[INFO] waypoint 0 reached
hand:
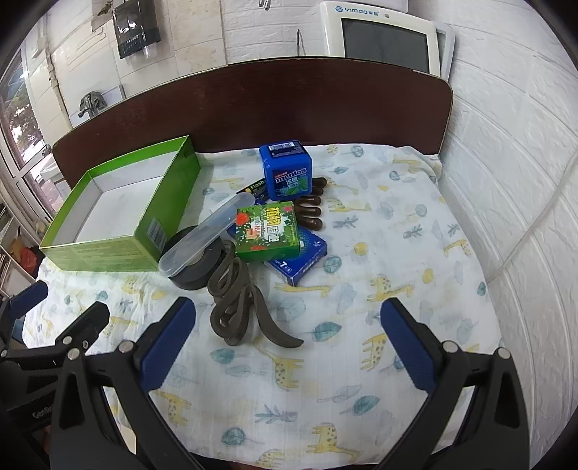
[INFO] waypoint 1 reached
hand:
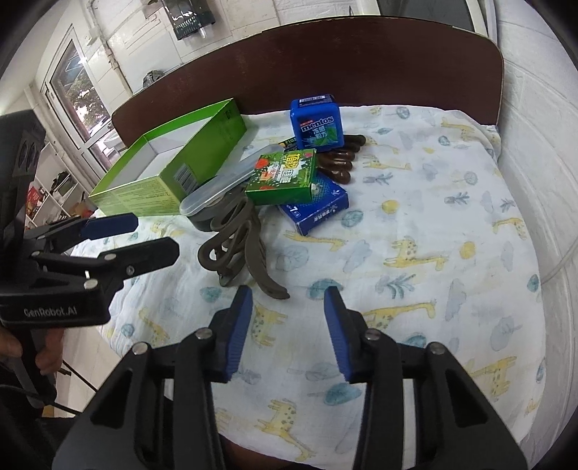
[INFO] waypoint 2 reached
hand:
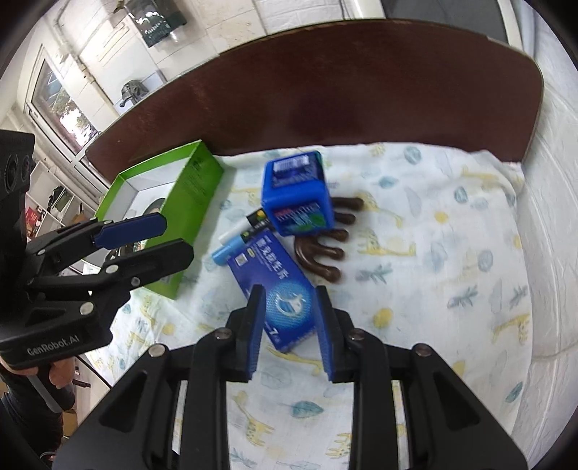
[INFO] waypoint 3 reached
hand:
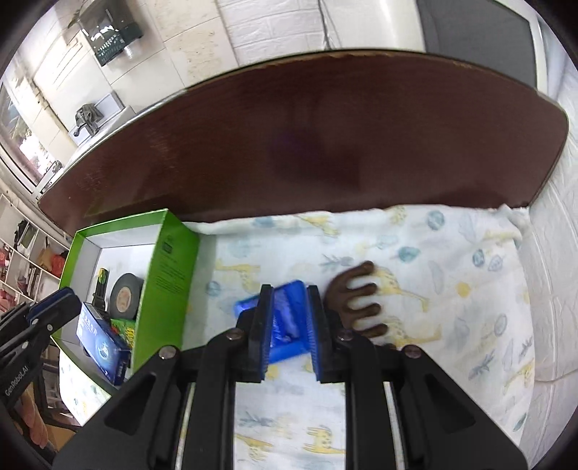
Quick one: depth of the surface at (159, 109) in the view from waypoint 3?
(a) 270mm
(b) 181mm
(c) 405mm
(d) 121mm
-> (d)
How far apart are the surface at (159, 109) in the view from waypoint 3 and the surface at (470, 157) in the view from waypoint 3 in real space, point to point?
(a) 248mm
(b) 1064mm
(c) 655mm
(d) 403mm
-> (a)
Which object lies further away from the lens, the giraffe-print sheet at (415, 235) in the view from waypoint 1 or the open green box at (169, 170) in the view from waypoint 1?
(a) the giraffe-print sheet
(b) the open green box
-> (b)
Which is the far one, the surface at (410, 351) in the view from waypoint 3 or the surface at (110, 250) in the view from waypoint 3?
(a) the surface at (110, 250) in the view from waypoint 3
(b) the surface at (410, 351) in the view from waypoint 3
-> (a)
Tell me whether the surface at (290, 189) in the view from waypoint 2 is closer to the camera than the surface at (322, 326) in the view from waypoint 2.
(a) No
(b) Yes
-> (a)
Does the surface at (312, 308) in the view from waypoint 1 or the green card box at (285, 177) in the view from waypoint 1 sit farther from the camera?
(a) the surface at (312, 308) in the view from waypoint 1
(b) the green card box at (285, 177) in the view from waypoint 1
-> (b)
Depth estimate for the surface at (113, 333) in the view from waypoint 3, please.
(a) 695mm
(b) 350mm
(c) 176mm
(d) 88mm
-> (c)
